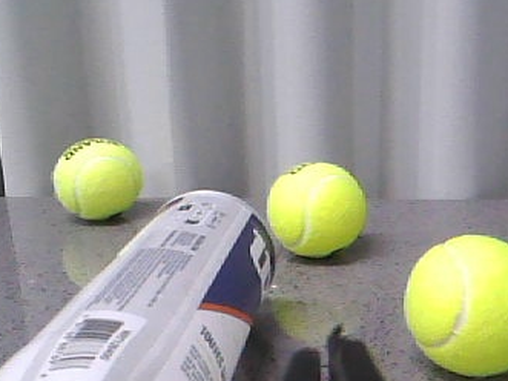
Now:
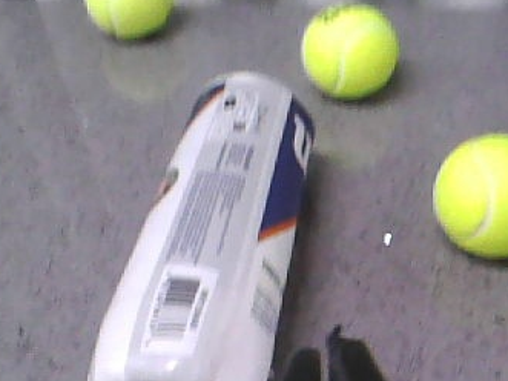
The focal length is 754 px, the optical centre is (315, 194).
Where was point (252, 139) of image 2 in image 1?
[205, 230]
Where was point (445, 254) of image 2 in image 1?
[422, 380]
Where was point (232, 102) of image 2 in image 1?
[187, 206]
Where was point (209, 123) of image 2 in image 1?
[160, 221]
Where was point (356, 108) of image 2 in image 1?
[322, 265]
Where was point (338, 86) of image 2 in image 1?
[303, 240]
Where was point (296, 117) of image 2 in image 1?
[256, 230]
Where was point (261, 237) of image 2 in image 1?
[204, 307]
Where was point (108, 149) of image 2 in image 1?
[49, 300]
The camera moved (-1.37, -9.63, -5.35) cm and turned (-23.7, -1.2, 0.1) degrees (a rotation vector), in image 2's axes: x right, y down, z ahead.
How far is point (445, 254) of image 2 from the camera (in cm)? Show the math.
In image 1: (422, 380)
Lens distortion: small
Without the rotation = (422, 380) rotated by (23.7, 1.2, -0.1) degrees = (437, 63)
Disparity in y = 63 - 254 = -191 px
Pixels from centre = 63 - 194 = -131 px
Depth = (focal length * move down - pixels from centre * move ahead) / disparity = (754 * (-9.63) - (-131) * (-5.35)) / (-191) = (-7261.02 - 700.85) / (-191) = -7961.87 / (-191) = 41.7 cm
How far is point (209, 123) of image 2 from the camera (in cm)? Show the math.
In image 1: (160, 221)
Lens distortion: small
Without the rotation = (160, 221) rotated by (23.7, 1.2, -0.1) degrees = (165, -104)
Disparity in y = -104 - 123 = -227 px
Pixels from centre = -104 - 194 = -298 px
Depth = (focal length * move down - pixels from centre * move ahead) / disparity = (754 * (-9.63) - (-298) * (-5.35)) / (-227) = (-7261.02 - 1594.3) / (-227) = -8855.32 / (-227) = 39.0 cm
